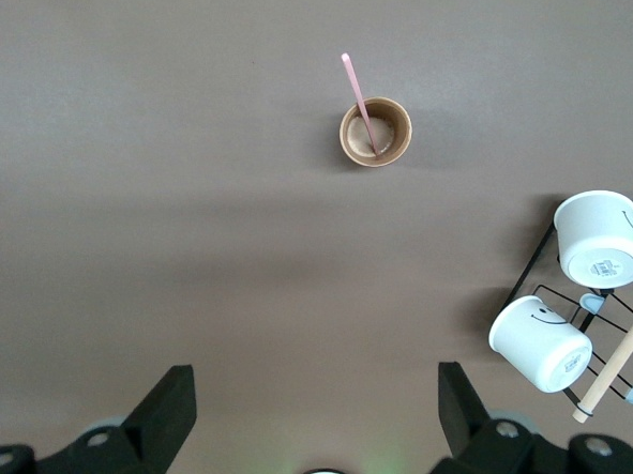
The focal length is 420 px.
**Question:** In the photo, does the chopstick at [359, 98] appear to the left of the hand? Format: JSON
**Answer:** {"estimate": false}

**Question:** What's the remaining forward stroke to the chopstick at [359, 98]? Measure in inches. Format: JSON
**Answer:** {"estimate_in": 12.0}

